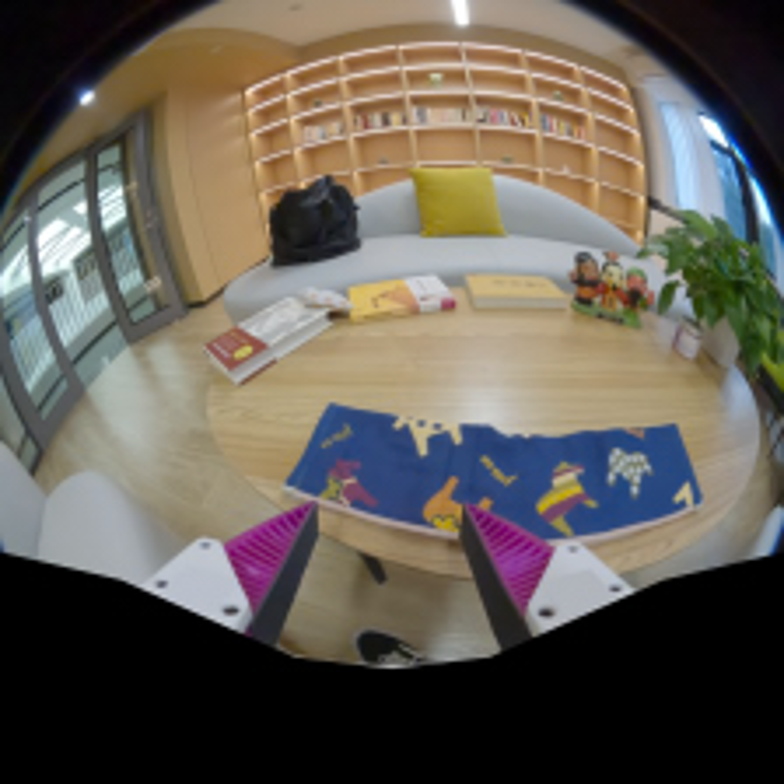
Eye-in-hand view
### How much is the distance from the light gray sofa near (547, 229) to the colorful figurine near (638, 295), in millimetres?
1057

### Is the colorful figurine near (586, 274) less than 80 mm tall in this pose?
Nope.

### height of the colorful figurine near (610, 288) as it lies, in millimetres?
125

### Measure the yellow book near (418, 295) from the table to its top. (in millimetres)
25

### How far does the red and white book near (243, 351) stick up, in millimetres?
41

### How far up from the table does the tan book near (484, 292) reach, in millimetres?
31

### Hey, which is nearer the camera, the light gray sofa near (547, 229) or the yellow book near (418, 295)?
yellow book

